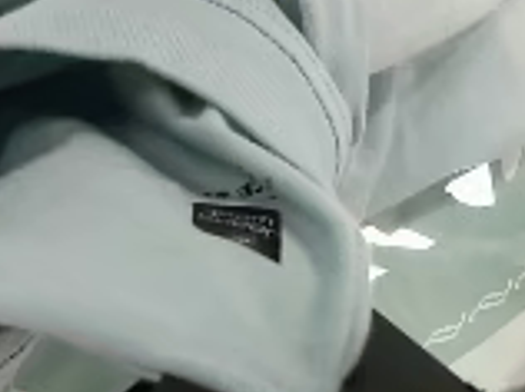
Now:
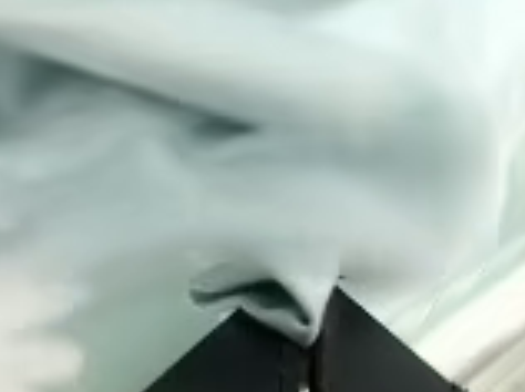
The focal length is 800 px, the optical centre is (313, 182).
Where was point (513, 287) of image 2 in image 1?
[509, 344]
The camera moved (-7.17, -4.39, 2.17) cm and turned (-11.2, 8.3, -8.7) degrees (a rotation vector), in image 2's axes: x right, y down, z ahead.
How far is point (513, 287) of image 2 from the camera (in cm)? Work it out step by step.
In image 1: (509, 344)
Lens distortion: small
Corrected for the turn = (509, 344) rotated by (11.2, -8.3, 8.7) degrees = (373, 202)
Disparity in x = 373 - 513 = -140 px
Pixels from centre = 373 - 313 = 60 px
Depth = (focal length * move right - pixels from centre * move ahead) / disparity = (800 * (-7.17) - 60 * 2.17) / (-140) = (-5736 - 130.2) / (-140) = -5866.2 / (-140) = 41.9 cm
